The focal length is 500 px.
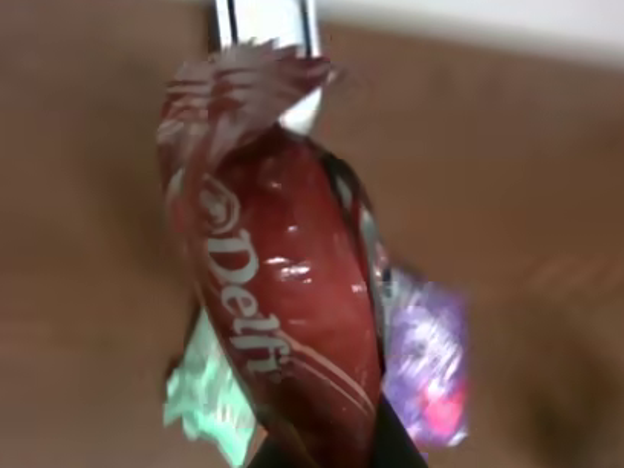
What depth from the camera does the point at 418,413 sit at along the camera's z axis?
351 mm

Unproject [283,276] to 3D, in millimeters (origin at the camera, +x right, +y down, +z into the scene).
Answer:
(-4, 6, 68)

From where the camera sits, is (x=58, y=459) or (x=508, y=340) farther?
(x=508, y=340)

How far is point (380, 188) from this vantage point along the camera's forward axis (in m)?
0.499

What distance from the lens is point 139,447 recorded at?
13.65 inches

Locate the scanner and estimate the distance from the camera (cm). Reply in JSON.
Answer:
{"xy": [265, 2], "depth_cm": 42.3}

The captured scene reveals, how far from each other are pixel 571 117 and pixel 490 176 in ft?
0.669

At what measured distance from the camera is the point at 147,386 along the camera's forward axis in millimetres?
362

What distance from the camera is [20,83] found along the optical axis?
0.408 metres

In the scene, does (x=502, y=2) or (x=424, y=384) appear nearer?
(x=424, y=384)

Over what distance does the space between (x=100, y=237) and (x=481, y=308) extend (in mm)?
356

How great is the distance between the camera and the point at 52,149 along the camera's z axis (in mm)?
398

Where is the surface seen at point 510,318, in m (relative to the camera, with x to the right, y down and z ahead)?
(0.204, 0.087, 0.501)

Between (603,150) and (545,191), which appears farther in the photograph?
(603,150)

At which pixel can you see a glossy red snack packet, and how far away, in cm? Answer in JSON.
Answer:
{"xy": [286, 300], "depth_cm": 6.9}

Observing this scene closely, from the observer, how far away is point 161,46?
1.527ft

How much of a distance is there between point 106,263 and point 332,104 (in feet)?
0.893

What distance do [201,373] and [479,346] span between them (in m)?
0.272

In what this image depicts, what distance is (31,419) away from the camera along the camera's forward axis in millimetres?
331
